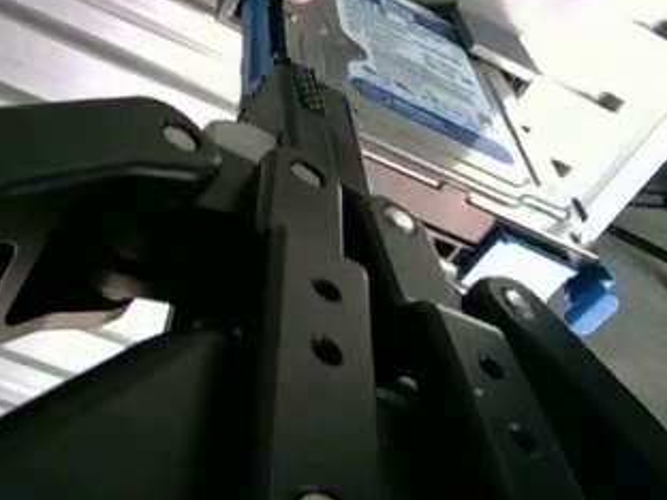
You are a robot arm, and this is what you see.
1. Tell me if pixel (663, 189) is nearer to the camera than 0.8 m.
No
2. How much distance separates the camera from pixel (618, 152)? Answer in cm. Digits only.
41.7
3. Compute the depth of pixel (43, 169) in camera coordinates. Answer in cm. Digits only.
9.1
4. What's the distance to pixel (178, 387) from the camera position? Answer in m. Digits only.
0.082
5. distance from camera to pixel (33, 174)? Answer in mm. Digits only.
90
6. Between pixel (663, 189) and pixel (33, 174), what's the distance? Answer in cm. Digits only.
143.4
